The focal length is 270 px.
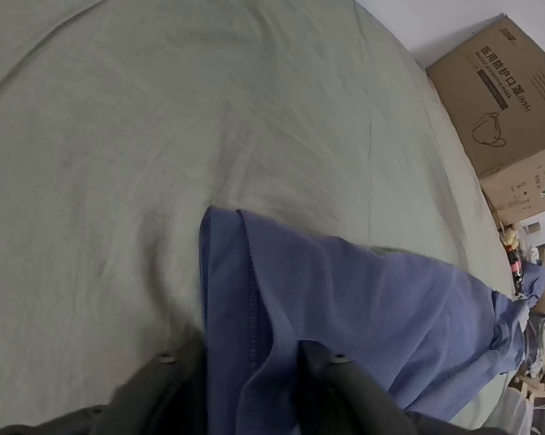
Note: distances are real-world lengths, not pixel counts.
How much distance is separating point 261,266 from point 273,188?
0.156 ft

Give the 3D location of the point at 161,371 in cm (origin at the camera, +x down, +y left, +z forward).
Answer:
(4.9, 3.5, 7.1)

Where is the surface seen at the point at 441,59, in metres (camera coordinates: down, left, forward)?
(-0.689, -0.742, 0.903)

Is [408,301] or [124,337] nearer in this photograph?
[124,337]

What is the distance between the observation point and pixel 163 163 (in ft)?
0.380

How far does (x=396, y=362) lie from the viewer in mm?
164

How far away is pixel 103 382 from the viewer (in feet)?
0.231

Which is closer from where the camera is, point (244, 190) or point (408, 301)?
point (244, 190)

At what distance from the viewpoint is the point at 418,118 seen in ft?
1.425

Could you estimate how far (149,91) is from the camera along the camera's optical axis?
0.124m

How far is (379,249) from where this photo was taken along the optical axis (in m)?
0.193

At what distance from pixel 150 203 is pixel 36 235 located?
0.049m

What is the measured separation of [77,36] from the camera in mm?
107

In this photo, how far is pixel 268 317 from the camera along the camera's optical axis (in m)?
0.113

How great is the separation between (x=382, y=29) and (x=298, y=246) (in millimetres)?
925

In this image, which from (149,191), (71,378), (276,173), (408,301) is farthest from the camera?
(408,301)

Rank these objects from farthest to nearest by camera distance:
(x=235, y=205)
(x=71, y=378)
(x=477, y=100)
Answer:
1. (x=477, y=100)
2. (x=235, y=205)
3. (x=71, y=378)

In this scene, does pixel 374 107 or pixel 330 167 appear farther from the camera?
pixel 374 107

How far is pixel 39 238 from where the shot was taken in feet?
0.244

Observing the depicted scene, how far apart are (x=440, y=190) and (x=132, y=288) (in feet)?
1.335

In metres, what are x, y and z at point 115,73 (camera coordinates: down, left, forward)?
(-0.078, 0.082, 0.115)

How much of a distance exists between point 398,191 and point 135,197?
238 millimetres

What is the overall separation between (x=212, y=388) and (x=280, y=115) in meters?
0.167
